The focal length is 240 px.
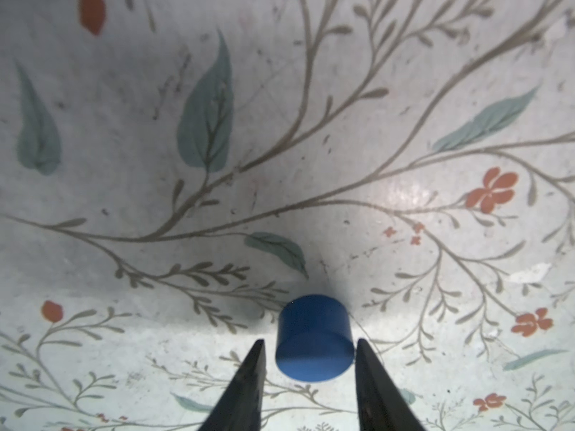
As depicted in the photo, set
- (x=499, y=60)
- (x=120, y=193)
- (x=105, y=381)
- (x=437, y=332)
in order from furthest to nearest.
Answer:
(x=105, y=381) > (x=437, y=332) > (x=120, y=193) > (x=499, y=60)

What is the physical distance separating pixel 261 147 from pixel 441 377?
0.14 m

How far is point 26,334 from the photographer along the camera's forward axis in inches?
4.30

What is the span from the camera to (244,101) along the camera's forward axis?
0.213 ft

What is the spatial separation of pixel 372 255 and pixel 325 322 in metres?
0.03

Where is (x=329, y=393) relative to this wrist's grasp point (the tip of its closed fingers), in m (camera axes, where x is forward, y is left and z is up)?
(0.034, -0.015, -0.038)

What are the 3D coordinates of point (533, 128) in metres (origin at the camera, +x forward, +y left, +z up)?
(0.063, -0.071, 0.024)

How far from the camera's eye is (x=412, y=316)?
99 mm

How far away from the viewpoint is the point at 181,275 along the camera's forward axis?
9.3cm

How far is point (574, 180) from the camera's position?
0.228 feet

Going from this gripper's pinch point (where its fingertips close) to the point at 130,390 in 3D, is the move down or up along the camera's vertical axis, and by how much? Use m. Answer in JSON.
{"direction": "down", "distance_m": 0.030}

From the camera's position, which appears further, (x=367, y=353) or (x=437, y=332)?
(x=437, y=332)

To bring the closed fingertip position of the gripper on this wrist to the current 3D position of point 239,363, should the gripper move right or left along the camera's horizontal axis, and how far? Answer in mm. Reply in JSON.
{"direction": "left", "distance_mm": 30}

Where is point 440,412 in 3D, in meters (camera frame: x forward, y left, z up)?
(0.136, -0.092, -0.110)

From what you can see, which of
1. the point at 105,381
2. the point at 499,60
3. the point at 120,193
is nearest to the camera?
the point at 499,60

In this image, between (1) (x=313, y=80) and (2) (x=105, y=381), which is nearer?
(1) (x=313, y=80)

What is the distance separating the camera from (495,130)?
2.53 inches

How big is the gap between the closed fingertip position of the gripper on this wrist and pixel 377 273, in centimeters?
4.0

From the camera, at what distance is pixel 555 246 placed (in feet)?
0.27

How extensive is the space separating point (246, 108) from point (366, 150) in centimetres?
3.5

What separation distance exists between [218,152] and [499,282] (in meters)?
0.11

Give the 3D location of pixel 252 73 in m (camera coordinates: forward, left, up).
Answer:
(0.062, 0.008, 0.033)

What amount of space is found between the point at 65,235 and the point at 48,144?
0.094ft

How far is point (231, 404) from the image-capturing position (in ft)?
0.22

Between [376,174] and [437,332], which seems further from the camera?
[437,332]

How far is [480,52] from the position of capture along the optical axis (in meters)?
0.06

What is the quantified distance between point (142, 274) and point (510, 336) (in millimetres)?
160
